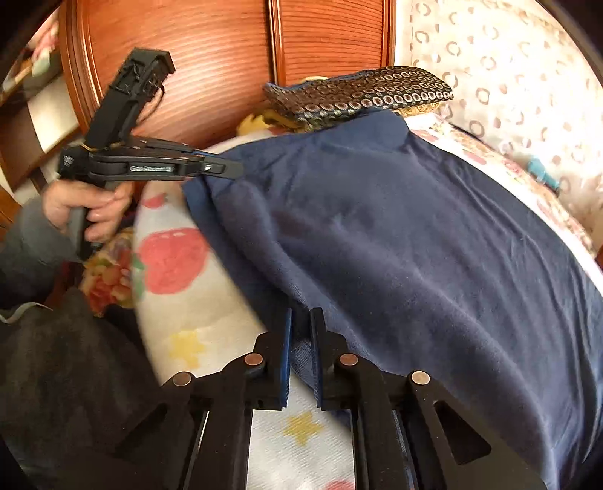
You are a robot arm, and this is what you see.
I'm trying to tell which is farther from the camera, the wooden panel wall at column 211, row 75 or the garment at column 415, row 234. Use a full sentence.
Of the wooden panel wall at column 211, row 75 and the garment at column 415, row 234, the one sitting further away is the wooden panel wall.

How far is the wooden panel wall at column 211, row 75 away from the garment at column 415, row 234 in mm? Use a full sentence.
Going straight from the wooden panel wall at column 211, row 75 to the garment at column 415, row 234 covers 770 millimetres.

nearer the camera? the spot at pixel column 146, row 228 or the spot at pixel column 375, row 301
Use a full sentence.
Between the spot at pixel column 375, row 301 and the spot at pixel column 146, row 228, the nearer to the camera turns out to be the spot at pixel column 375, row 301.

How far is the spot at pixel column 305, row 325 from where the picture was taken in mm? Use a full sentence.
Seen from the camera, the spot at pixel column 305, row 325 lies at a depth of 110 millimetres.

